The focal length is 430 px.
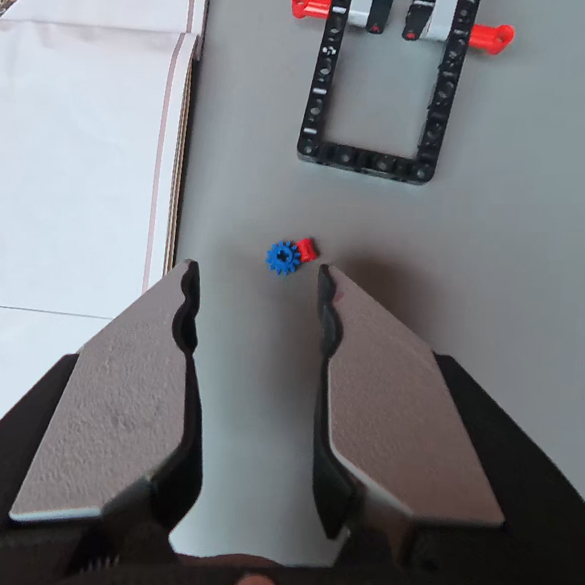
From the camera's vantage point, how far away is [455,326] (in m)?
0.174

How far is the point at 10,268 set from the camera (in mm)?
166

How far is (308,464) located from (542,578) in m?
0.111

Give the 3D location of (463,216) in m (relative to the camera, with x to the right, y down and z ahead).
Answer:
(0.069, -0.030, 0.183)

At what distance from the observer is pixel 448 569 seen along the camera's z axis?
0.188 ft

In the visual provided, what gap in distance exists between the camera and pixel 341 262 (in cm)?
17.7

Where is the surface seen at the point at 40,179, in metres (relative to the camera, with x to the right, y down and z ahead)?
(-0.106, -0.047, 0.172)

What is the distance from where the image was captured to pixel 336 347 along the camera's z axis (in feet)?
0.317

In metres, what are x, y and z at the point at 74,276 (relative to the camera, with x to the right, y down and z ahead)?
(-0.090, -0.006, 0.167)

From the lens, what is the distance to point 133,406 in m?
0.078

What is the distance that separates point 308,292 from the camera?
6.85 inches

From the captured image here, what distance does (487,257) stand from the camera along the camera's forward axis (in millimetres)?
180

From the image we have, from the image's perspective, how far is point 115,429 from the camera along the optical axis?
0.239 feet
